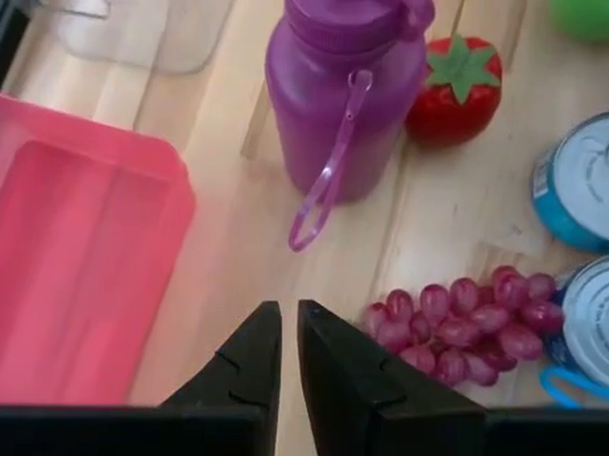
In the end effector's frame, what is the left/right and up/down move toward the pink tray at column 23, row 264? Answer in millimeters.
Left: 193mm, then down: 78mm.
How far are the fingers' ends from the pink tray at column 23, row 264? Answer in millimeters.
301mm.
